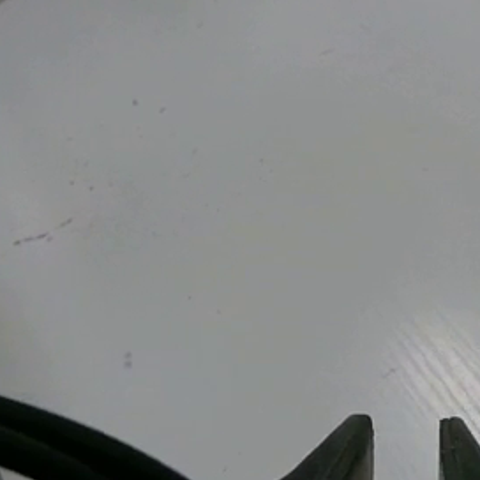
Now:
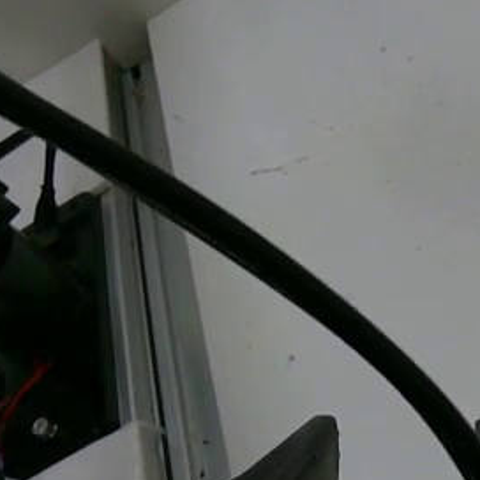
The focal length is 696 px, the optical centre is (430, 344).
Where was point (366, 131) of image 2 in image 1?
[126, 187]
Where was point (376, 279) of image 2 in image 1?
[152, 334]
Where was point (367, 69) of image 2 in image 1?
[121, 124]
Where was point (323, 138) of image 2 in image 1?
[85, 199]
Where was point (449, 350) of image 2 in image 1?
[228, 392]
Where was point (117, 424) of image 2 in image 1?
out of view
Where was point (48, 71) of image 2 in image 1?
out of view
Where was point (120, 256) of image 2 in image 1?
out of view
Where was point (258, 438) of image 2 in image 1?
out of view
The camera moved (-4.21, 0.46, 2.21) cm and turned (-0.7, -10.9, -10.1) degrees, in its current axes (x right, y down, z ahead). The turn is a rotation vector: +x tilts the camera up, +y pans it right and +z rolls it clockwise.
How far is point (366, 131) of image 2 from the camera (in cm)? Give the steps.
Same point in image 1: (126, 187)
Lens distortion: small
With the camera's turn undone = (126, 187) rotated by (0.7, 10.9, 10.1) degrees = (302, 150)
Disparity in x = 302 − 366 = -64 px
Pixels from centre = 302 − 430 = -128 px
Depth = (focal length × move right − pixels from centre × move ahead) ÷ disparity = (696 × (-4.21) − (-128) × 2.21) ÷ (-64) = (-2930.16 − (-282.88)) ÷ (-64) = -2647.28 ÷ (-64) = 41.4 cm
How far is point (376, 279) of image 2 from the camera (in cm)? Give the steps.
Same point in image 1: (152, 334)
Lens distortion: small
With the camera's turn undone = (152, 334) rotated by (0.7, 10.9, 10.1) degrees = (302, 292)
Disparity in x = 302 − 376 = -74 px
Pixels from centre = 302 − 430 = -128 px
Depth = (focal length × move right − pixels from centre × move ahead) ÷ disparity = (696 × (-4.21) − (-128) × 2.21) ÷ (-74) = (-2930.16 − (-282.88)) ÷ (-74) = -2647.28 ÷ (-74) = 35.8 cm
